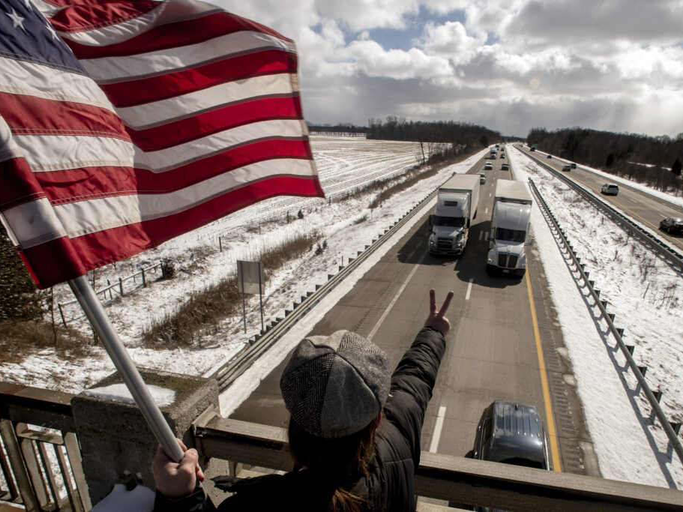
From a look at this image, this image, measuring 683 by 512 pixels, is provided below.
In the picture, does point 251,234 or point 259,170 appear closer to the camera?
point 259,170

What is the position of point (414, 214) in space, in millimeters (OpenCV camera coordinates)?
(5976, -3459, 33501)

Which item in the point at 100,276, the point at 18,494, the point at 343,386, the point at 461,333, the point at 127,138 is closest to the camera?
the point at 343,386

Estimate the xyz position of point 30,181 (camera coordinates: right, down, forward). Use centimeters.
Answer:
(-153, -37, 197)

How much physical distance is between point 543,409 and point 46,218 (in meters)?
11.4

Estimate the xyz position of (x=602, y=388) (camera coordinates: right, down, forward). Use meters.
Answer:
(7.25, 3.69, 11.41)

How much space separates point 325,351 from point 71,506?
121 inches

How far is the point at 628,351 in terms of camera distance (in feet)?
41.3

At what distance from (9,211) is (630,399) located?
44.6 ft

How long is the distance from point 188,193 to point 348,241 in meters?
24.9

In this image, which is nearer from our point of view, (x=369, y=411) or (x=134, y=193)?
(x=369, y=411)

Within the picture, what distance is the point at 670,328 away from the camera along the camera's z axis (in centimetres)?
1698

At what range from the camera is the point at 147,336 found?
15.3m

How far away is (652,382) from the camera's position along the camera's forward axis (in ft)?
40.8

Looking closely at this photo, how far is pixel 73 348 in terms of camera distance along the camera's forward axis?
12.2m

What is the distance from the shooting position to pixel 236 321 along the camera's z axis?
56.3 ft

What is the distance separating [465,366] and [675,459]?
4.97 metres

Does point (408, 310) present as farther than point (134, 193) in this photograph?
Yes

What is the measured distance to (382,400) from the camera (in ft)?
4.68

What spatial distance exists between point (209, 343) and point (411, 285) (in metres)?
9.13

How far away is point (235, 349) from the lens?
1397 centimetres

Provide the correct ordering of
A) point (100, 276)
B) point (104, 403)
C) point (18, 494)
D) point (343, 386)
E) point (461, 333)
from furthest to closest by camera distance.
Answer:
point (100, 276)
point (461, 333)
point (18, 494)
point (104, 403)
point (343, 386)

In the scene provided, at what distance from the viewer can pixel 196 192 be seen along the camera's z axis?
355 cm
